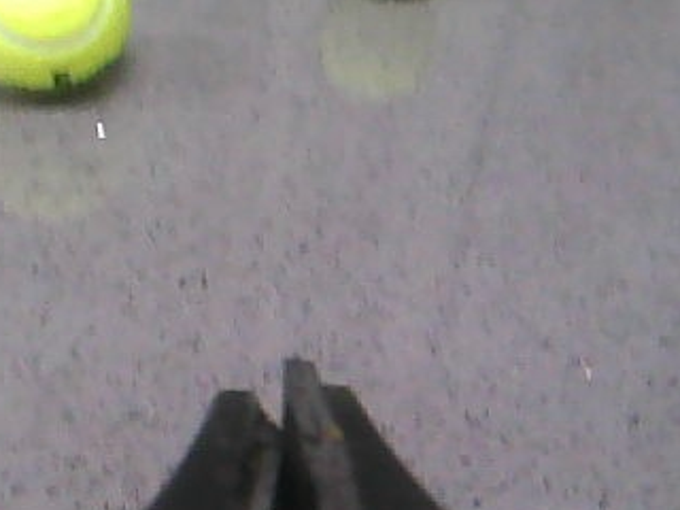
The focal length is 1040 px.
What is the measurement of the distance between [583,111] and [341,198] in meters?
0.125

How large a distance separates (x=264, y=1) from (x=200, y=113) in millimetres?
115

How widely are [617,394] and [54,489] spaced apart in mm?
160

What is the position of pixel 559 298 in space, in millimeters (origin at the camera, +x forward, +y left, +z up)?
(341, -70, -14)

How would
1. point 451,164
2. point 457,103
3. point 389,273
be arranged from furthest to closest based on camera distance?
point 457,103, point 451,164, point 389,273

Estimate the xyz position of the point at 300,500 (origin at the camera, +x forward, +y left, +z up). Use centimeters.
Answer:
(10.5, 0.4, -2.4)

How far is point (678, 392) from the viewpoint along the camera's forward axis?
0.313 m

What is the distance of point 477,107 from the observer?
433mm

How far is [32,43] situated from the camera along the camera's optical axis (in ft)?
1.234

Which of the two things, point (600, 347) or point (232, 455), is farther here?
point (600, 347)

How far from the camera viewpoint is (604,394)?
1.014ft

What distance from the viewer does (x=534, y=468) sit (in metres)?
0.285

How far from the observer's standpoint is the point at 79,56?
388 mm

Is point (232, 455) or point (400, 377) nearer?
point (232, 455)

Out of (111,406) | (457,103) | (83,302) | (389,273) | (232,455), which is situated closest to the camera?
(232,455)

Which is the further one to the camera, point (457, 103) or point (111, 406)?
point (457, 103)

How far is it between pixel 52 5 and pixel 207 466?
1.010 ft

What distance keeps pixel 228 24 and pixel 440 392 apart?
0.242 m

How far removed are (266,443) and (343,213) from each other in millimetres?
257

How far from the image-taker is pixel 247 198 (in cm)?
36.9

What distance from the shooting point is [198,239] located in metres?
0.349

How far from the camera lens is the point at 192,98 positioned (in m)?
0.420

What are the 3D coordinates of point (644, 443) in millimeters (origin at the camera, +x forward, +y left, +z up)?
(296, -84, -52)
